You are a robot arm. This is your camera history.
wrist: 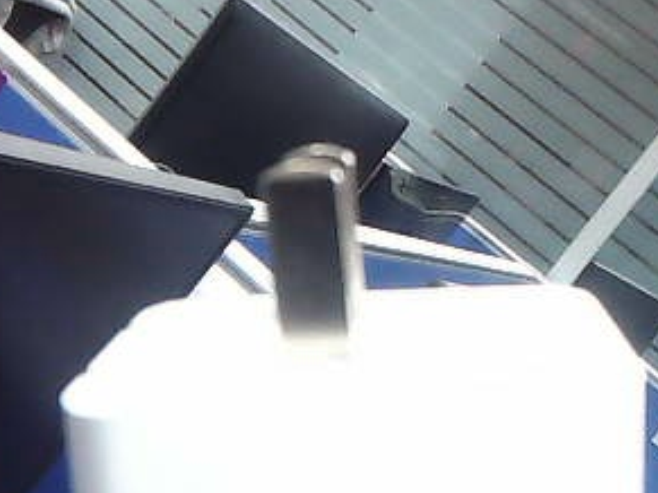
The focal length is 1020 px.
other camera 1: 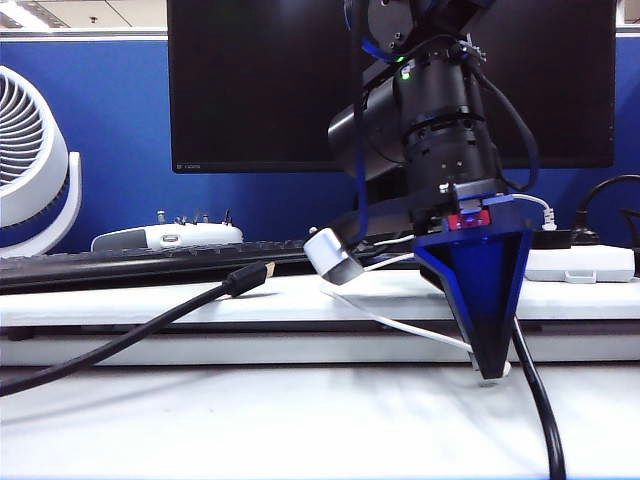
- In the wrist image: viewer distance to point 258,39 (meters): 1.23
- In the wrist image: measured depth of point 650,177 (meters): 1.70
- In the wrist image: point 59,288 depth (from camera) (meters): 0.50
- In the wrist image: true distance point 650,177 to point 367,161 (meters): 0.61
